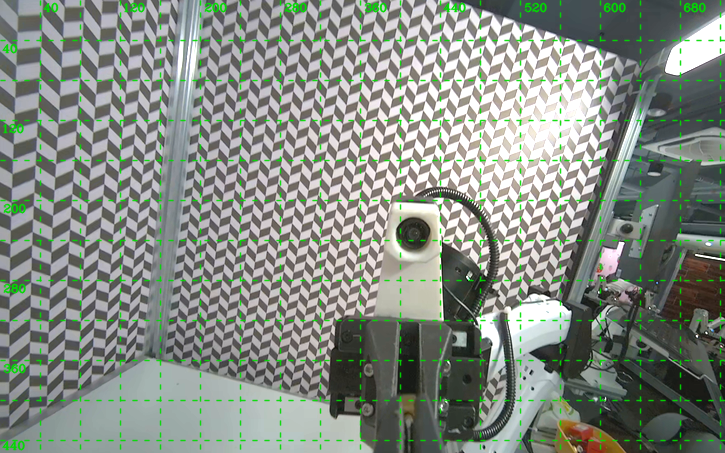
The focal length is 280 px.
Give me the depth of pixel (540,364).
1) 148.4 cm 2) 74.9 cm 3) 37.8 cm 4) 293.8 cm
3
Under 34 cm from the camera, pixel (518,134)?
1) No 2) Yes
1
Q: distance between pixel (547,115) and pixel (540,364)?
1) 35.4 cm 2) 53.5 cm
2
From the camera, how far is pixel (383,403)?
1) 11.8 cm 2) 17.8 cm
1
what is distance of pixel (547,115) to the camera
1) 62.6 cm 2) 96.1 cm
1
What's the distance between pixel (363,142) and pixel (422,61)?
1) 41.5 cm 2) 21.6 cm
2
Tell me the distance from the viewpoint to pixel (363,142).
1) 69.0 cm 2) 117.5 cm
1
